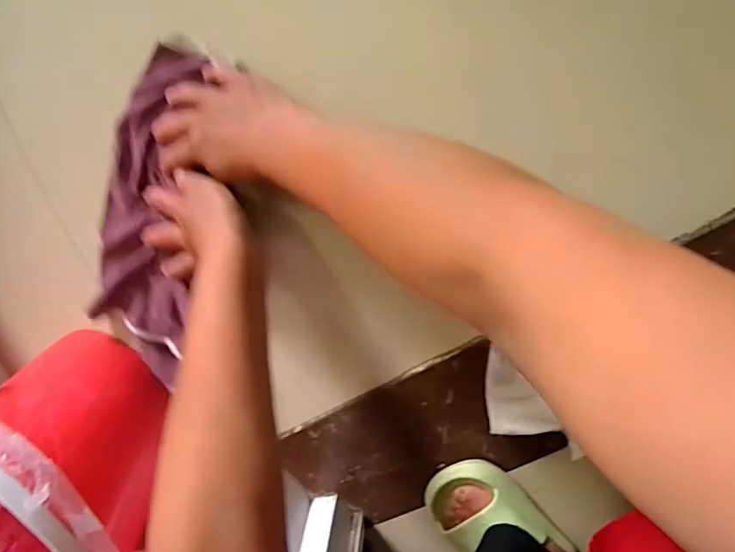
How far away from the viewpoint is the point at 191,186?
1.392ft

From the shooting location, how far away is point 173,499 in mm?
264

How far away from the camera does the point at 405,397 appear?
0.541 metres

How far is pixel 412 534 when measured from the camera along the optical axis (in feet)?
1.985

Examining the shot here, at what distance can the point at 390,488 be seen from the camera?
592 mm

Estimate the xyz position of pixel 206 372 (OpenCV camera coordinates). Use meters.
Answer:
(-0.102, 0.056, 0.319)

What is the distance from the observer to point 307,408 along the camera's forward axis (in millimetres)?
574

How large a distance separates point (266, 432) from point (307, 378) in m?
0.242

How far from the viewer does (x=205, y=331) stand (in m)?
0.339

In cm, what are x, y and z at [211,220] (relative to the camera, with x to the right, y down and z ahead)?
(-11.9, -4.2, 39.0)

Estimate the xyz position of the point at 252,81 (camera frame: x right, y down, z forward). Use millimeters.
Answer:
(-100, -159, 415)

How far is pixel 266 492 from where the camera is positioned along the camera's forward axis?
293 mm

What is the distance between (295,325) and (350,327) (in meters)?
0.059

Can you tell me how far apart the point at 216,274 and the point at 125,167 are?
0.680 feet

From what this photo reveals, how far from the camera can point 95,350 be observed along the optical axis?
0.532 meters
